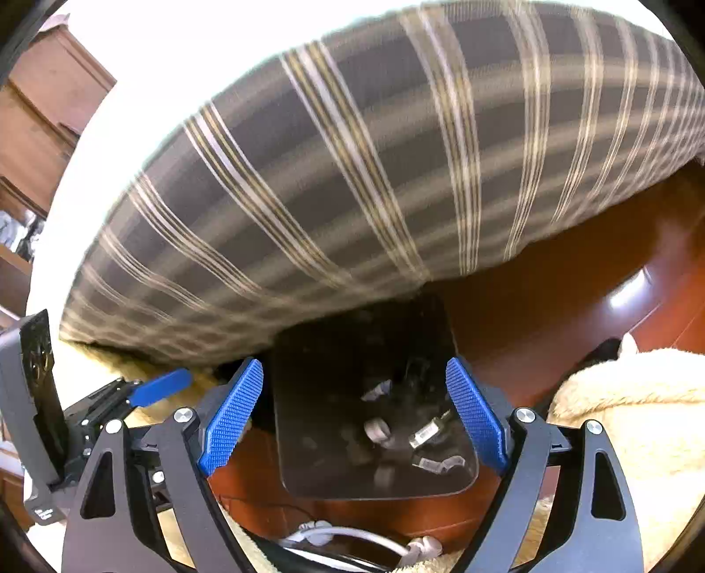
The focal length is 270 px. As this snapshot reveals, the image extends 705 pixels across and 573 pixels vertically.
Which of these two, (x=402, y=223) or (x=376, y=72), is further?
(x=402, y=223)

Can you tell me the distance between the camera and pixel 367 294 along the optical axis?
18.4 centimetres

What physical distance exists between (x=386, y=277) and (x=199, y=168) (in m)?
0.120

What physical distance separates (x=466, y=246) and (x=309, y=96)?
0.410ft

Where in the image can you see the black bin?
(335,353)

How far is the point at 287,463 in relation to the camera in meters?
0.236

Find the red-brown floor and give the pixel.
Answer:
[573,318]

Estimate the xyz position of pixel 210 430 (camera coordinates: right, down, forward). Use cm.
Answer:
(-4.3, 4.3, 6.7)

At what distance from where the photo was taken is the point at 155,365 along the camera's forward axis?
0.851ft

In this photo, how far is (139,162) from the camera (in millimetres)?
70

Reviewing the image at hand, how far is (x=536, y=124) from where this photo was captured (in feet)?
0.259

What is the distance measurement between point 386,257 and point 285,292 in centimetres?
6.0

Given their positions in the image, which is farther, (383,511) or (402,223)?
(383,511)

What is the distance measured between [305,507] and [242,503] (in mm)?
148

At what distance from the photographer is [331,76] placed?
63mm

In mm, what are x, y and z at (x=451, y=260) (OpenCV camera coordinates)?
(66, -20, 169)

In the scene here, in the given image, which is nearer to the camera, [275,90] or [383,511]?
[275,90]

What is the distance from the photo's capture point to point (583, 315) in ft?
0.972

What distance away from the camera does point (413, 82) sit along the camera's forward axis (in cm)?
6.6
